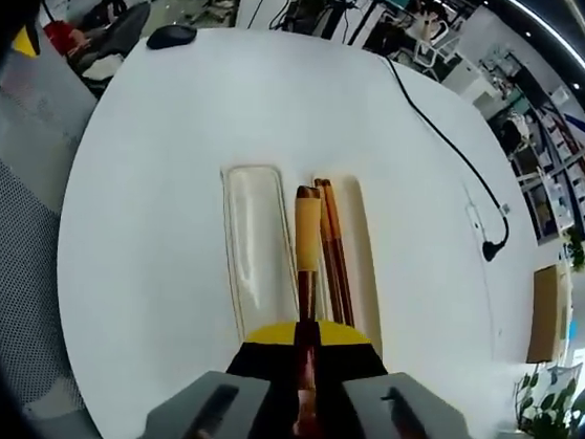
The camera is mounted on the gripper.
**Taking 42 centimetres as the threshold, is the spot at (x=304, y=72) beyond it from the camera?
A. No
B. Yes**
A.

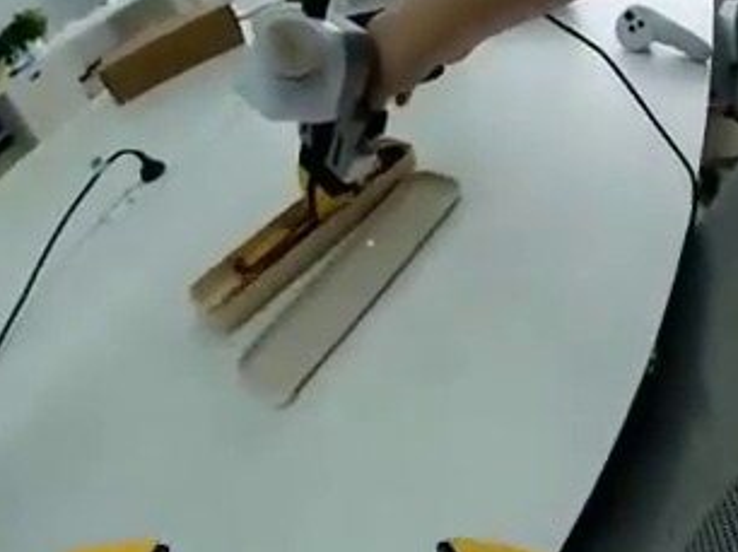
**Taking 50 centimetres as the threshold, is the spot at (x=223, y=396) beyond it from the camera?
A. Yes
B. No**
B.

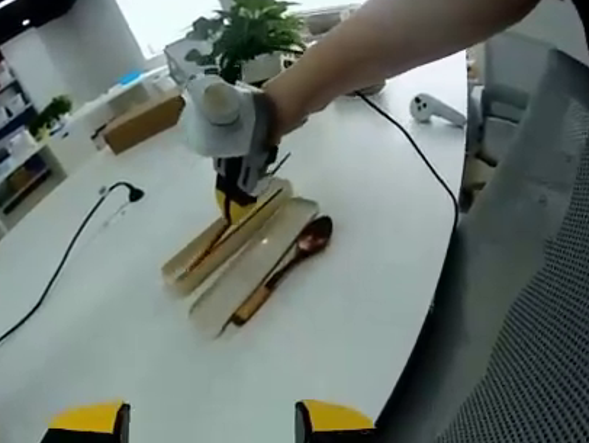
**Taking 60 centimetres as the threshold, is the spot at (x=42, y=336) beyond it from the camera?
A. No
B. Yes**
A.

